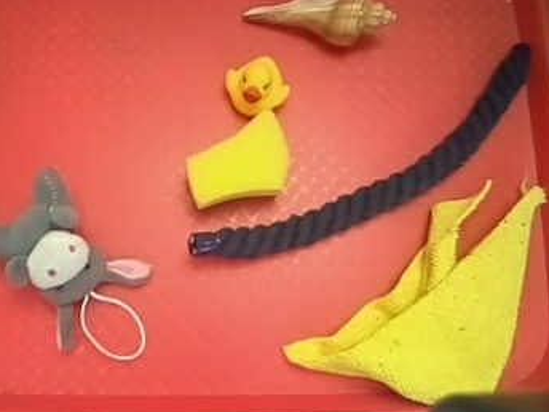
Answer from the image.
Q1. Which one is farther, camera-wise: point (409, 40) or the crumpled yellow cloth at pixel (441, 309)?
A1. Between the crumpled yellow cloth at pixel (441, 309) and point (409, 40), the one that lies farther from the camera is point (409, 40).

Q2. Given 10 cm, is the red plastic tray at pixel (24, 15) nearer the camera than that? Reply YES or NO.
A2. NO

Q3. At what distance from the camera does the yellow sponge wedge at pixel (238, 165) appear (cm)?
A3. The depth of the yellow sponge wedge at pixel (238, 165) is 27.9 cm.

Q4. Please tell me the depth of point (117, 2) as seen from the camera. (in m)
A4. The z-distance from the camera to point (117, 2) is 0.323 m.

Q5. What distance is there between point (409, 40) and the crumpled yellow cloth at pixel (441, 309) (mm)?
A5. The estimated distance from the crumpled yellow cloth at pixel (441, 309) to point (409, 40) is 165 mm.

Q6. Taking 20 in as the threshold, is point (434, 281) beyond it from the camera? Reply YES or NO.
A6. NO

